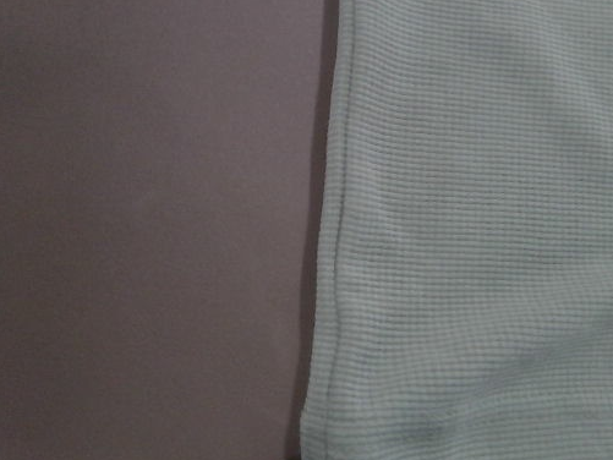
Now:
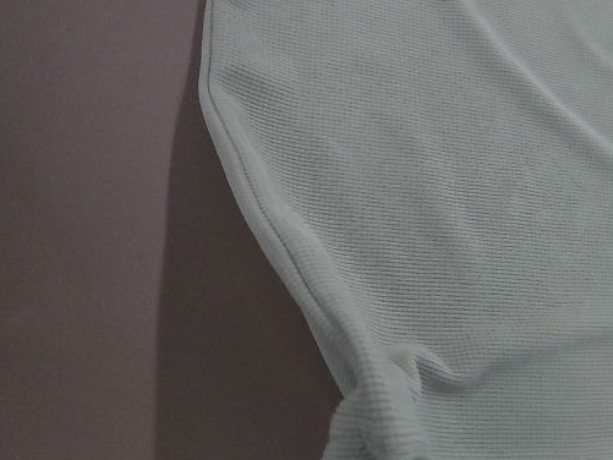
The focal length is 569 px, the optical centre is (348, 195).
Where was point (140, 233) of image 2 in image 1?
[285, 98]
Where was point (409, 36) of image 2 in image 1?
out of view
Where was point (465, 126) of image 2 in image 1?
out of view
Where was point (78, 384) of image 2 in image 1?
[221, 288]
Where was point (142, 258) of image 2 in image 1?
[290, 131]
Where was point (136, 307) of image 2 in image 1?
[286, 193]
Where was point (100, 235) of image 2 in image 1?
[237, 100]
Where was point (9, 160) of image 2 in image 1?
[117, 1]
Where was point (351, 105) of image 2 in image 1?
out of view
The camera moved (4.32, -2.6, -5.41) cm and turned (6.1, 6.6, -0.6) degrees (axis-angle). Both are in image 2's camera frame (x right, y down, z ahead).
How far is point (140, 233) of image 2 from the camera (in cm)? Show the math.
Match in image 1: (285, 98)
Lens distortion: small
Corrected for the turn = (285, 98) rotated by (-6.1, -6.6, 0.6) degrees = (219, 157)
Disparity in x = 219 - 140 = 79 px
Pixels from centre = 219 - 348 = -129 px
Depth = (focal length × move right - pixels from centre × move ahead) / disparity = (569 × 4.32 - (-129) × (-5.41)) / 79 = (2458.08 - 697.89) / 79 = 1760.19 / 79 = 22.3 cm
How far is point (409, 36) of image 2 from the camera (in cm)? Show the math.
Match in image 1: out of view, so can't triangulate
Depth ≈ 28.6 cm
